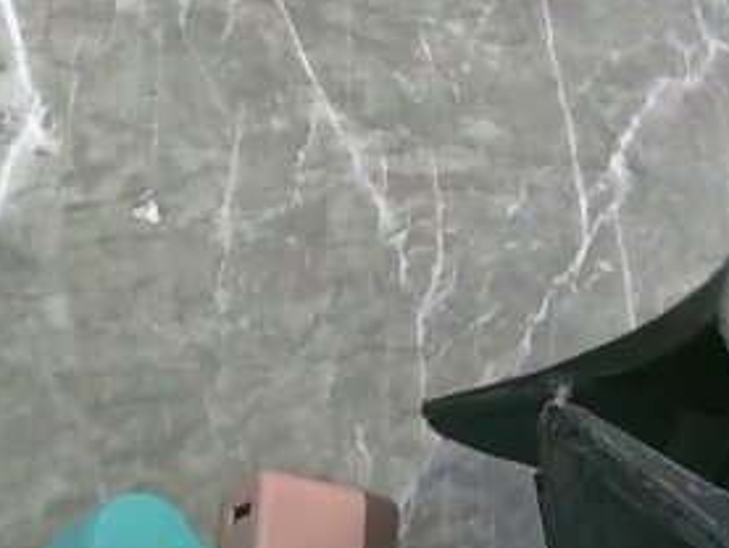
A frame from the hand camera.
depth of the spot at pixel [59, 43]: 321 mm
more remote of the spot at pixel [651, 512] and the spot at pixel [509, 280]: the spot at pixel [509, 280]
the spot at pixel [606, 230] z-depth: 442 mm
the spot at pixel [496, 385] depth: 283 mm
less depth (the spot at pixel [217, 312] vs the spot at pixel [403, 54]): the spot at pixel [217, 312]
